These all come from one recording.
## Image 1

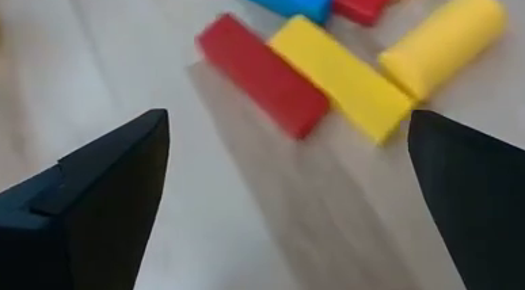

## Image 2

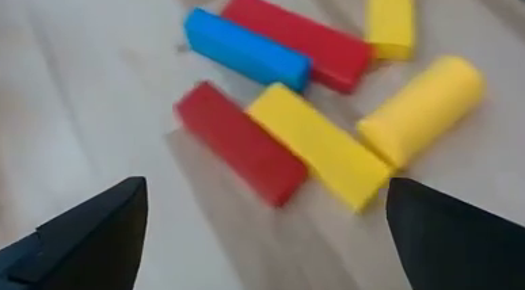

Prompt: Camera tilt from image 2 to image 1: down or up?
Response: Down

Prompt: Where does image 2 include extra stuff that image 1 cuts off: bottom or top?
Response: Top

